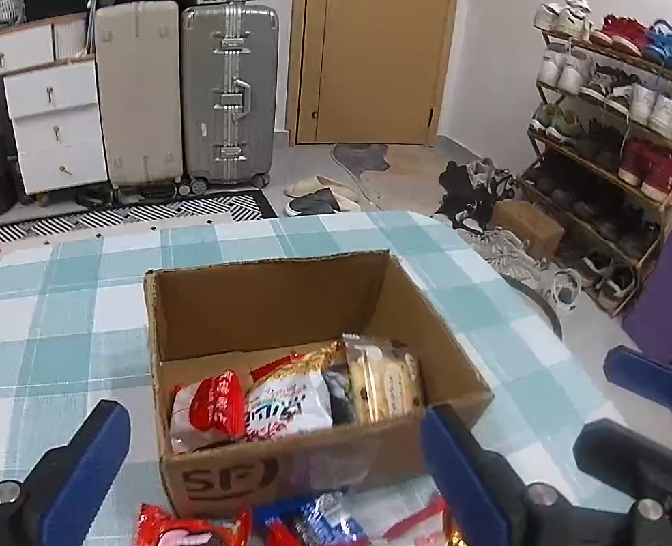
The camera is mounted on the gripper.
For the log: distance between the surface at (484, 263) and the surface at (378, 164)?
approximately 1.6 m
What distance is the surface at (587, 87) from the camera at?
approximately 1.2 m
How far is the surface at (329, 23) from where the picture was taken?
approximately 1.9 m
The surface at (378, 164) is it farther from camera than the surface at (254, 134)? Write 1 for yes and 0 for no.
1
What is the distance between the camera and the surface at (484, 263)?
approximately 0.6 m
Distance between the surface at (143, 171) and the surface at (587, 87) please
approximately 1.7 m
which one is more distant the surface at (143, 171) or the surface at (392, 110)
the surface at (392, 110)
